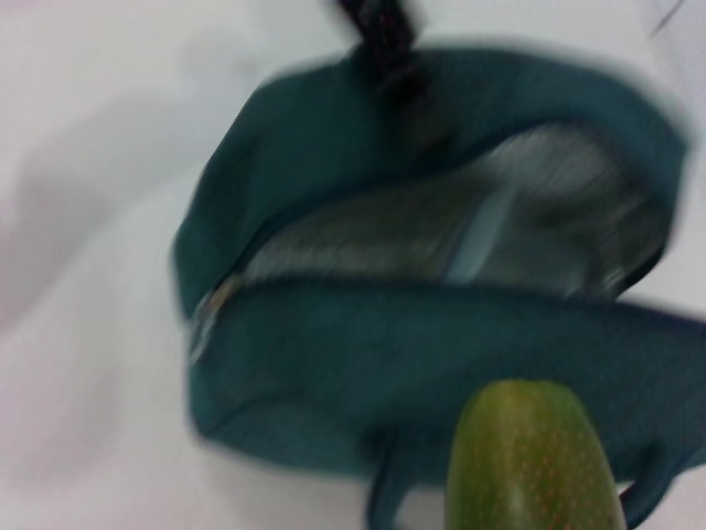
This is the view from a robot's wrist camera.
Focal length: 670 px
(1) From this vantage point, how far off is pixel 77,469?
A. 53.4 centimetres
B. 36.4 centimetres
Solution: B.
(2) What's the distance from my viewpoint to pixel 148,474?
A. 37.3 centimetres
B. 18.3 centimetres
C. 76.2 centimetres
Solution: A.
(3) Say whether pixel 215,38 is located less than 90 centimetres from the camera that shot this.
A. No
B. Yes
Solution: B.
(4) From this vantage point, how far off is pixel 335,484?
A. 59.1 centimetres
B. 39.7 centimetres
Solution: B.
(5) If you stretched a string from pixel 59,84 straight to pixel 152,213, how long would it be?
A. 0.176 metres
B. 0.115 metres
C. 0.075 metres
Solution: B.
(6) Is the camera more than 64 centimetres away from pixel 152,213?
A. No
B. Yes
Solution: A.
